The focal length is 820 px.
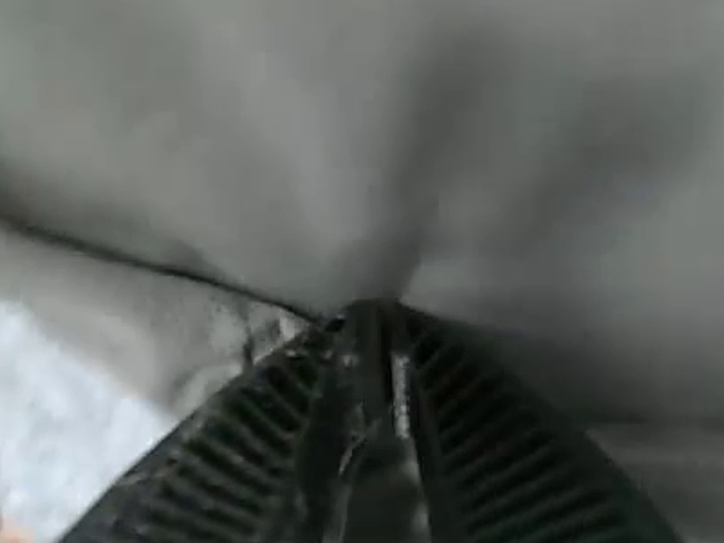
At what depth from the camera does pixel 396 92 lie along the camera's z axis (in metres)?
0.12

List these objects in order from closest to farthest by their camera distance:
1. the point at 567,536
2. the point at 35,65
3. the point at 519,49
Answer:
the point at 567,536, the point at 519,49, the point at 35,65

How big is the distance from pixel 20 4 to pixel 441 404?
3.50 inches

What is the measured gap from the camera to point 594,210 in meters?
0.12

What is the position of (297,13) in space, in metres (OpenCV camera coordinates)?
(-0.009, -0.037, 0.116)

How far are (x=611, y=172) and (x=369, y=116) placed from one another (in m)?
0.04

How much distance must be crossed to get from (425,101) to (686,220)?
4.2cm

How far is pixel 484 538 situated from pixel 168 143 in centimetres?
8.5

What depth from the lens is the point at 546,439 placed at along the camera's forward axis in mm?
102

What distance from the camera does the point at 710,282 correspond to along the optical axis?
0.12 meters

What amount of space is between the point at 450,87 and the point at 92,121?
0.208 ft

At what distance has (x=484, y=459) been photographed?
0.328ft

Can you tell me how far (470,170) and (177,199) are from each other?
55 mm

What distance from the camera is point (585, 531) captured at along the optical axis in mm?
88

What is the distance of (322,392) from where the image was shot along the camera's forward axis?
11.3 centimetres

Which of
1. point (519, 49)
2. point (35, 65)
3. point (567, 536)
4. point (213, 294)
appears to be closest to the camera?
point (567, 536)

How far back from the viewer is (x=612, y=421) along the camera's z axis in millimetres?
150

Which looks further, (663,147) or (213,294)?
(213,294)

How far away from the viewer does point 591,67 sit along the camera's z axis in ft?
0.35

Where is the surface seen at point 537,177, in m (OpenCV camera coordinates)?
(0.026, -0.014, 0.121)

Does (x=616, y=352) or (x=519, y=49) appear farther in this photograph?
(x=616, y=352)

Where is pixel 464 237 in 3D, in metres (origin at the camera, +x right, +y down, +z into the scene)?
(0.017, -0.006, 0.132)

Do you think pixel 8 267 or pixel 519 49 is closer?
pixel 519 49
